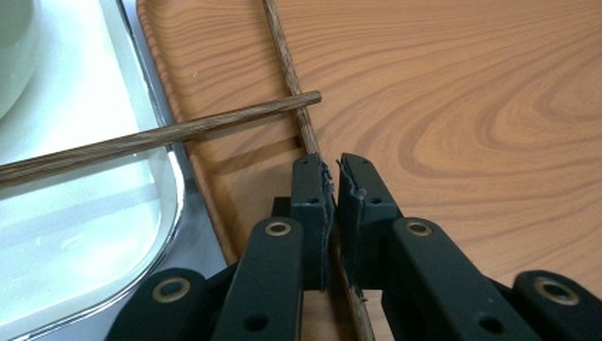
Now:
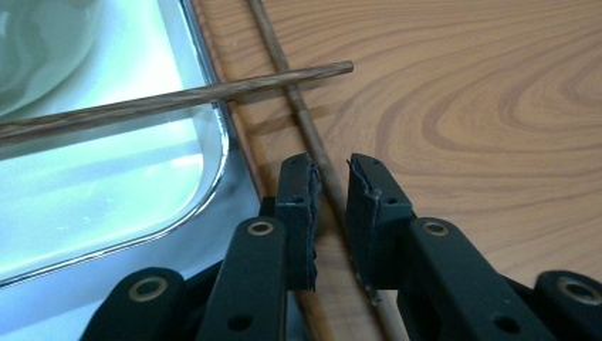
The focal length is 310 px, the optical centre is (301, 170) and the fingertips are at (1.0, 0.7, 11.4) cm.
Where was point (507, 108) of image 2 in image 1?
[484, 129]
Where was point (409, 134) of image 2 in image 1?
[385, 162]
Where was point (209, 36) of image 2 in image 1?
[164, 69]
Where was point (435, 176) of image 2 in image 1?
[415, 207]
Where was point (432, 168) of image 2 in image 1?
[411, 198]
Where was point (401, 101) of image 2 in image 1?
[375, 128]
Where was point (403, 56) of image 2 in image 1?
[375, 79]
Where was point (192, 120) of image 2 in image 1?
[148, 161]
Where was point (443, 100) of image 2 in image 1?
[419, 124]
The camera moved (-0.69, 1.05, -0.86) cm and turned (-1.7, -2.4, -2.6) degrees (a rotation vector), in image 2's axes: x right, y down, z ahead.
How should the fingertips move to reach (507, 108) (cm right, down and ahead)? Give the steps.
Match in image 1: (484, 129)
Lens distortion: small
With the camera's turn undone = (484, 129) rotated by (1.7, 2.4, 2.6) degrees = (505, 127)
Parallax in y = 127 − 108 = 19 px
Pixels from centre = 127 − 170 = -43 px
Depth = (focal length × move down − pixels from centre × move ahead) ÷ parallax = (310 × 1.05 − (-43) × (-0.86)) ÷ 19 = (325.5 − 36.98) ÷ 19 = 288.52 ÷ 19 = 15.2 cm
Right of the camera ≈ 10.3 cm
Down from the camera ≈ -3.1 cm
Offset = (right, down, depth) − fingertips = (10.3, -3.1, 15.2) − (1.0, 0.7, 11.4) = (9.3, -3.8, 3.8) cm
Is that point where the fingertips would close? no
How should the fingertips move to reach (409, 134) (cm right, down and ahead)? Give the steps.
Match in image 1: (385, 162)
Lens distortion: small
With the camera's turn undone = (385, 162) rotated by (1.7, 2.4, 2.6) degrees = (400, 157)
Parallax in y = 157 − 134 = 23 px
Pixels from centre = 157 − 170 = -13 px
Depth = (focal length × move down − pixels from centre × move ahead) ÷ parallax = (310 × 1.05 − (-13) × (-0.86)) ÷ 23 = (325.5 − 11.18) ÷ 23 = 314.32 ÷ 23 = 13.7 cm
Right of the camera = (x − centre x) × depth ÷ focal length = (409 − 301) × 13.7 ÷ 310 = 4.8 cm
Down from the camera = (y − centre y) × depth ÷ focal length = (134 − 170) × 13.7 ÷ 310 = -1.6 cm
Offset = (right, down, depth) − fingertips = (4.8, -1.6, 13.7) − (1.0, 0.7, 11.4) = (3.8, -2.3, 2.3) cm
Is that point where the fingertips would close? no
